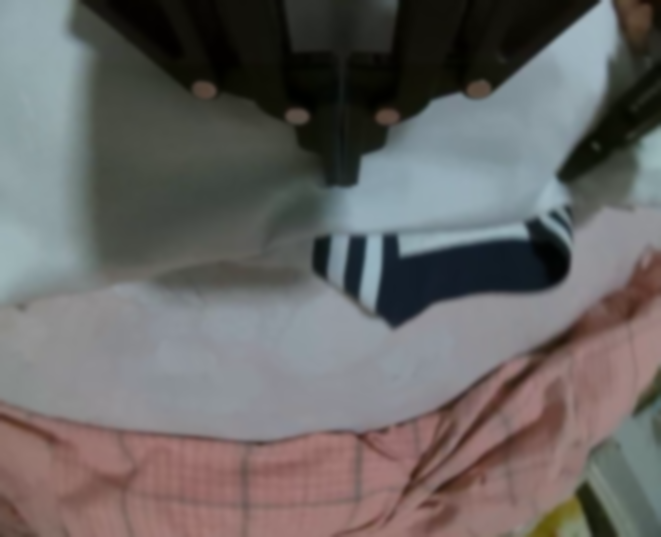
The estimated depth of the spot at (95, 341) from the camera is 12.7 cm.
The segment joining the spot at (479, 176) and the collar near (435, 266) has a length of 5.3 cm.
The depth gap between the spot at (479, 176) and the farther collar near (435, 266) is 2.2 cm.
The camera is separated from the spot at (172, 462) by 18.5 cm.
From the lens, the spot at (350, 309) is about 15.6 cm away.
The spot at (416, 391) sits 24.5 cm from the camera.
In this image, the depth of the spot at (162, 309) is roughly 12.5 cm.
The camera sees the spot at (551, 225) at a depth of 14.9 cm.
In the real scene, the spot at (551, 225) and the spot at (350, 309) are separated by 13.9 cm, point to point.
